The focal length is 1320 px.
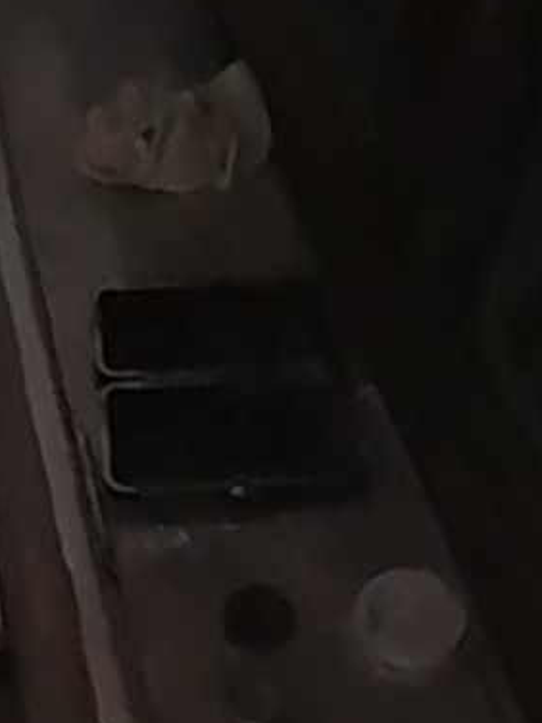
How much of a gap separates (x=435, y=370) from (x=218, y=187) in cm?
19.8

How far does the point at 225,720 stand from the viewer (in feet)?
1.644

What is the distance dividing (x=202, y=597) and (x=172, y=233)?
278mm

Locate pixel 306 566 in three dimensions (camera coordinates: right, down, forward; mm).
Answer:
(15, 87, 560)

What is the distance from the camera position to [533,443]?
58.9 centimetres

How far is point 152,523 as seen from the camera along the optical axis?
57.7cm

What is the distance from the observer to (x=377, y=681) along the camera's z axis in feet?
1.689

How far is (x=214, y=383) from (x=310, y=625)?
15.1 centimetres

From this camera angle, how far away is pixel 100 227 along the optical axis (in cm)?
75.4

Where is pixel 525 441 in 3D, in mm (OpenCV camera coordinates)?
(113, 36, 589)

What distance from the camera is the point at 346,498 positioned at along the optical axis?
0.592m

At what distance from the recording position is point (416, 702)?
0.508 m

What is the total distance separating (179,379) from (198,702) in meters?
0.180

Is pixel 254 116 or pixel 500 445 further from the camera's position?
pixel 254 116

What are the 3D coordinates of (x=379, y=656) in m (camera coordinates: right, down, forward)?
(0.044, 0.119, 0.524)

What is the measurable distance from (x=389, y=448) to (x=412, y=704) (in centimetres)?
14.5

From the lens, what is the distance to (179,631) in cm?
53.8

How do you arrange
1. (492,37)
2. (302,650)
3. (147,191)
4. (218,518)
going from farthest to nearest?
(147,191) → (492,37) → (218,518) → (302,650)

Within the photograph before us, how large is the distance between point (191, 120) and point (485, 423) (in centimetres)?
26.4

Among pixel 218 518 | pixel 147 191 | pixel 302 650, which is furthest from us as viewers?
pixel 147 191

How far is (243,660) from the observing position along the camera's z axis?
52.7 cm

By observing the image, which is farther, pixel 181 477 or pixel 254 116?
pixel 254 116

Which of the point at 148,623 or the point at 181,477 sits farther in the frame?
the point at 181,477
